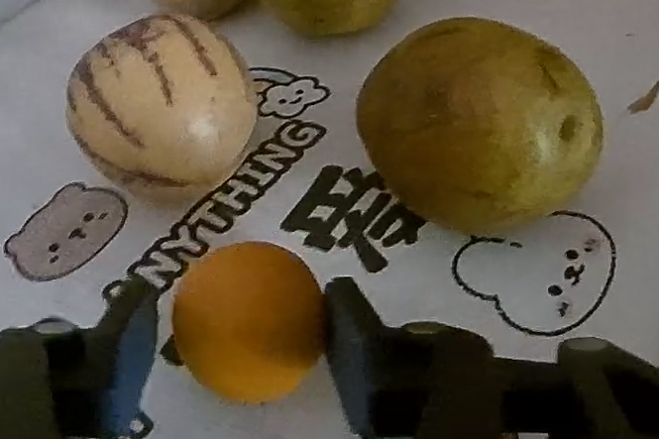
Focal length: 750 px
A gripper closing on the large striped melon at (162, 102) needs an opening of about 51 mm.
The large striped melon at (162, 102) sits 195 mm from the camera.
